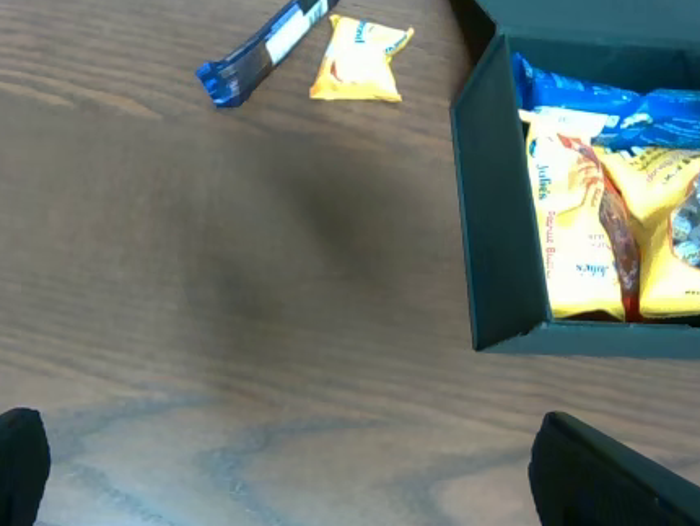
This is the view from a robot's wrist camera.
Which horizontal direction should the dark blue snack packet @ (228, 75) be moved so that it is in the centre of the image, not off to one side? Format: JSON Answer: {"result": "right"}
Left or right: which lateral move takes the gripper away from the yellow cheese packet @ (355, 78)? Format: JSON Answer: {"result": "left"}
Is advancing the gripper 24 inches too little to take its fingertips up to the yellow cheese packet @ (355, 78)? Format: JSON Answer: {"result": false}
